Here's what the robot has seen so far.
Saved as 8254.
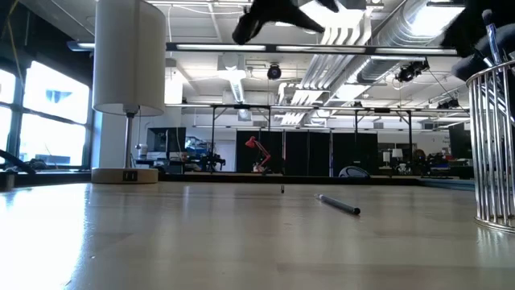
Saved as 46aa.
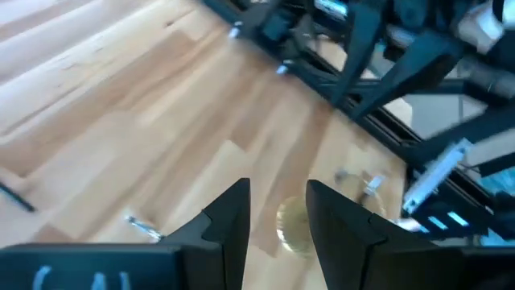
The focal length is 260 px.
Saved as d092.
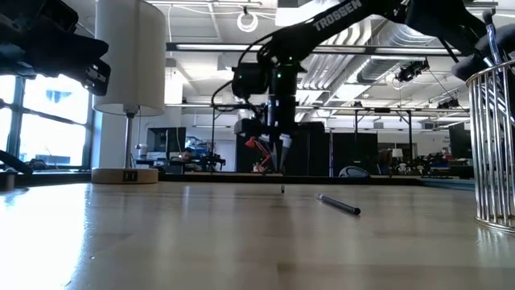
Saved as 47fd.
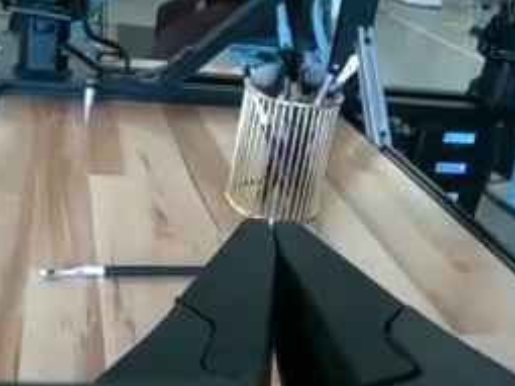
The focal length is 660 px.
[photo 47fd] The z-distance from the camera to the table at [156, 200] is 20.9 inches.
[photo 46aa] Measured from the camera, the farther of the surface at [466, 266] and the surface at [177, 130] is the surface at [177, 130].
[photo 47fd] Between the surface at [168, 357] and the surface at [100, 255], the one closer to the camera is the surface at [168, 357].
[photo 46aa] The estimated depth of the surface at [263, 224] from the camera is 12.8 inches.
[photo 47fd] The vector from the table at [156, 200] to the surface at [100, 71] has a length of 10.5 inches.
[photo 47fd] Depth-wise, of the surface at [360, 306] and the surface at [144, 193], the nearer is the surface at [360, 306].
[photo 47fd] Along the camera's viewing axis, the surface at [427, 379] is 2.4 inches out.
